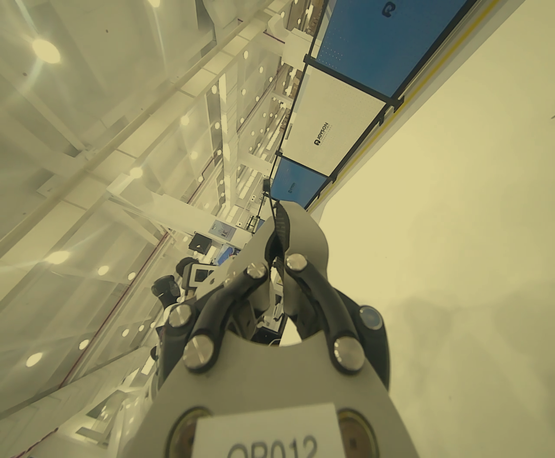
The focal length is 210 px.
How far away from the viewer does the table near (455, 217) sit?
0.7 feet
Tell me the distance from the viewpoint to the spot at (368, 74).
6.6 feet
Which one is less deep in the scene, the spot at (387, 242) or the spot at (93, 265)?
the spot at (387, 242)
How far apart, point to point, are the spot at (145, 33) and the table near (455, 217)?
18.1 feet
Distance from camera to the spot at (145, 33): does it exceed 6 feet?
yes
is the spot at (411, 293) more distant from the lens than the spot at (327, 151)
no
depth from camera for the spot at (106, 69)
10.7 feet
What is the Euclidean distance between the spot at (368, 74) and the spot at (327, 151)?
3.6 feet
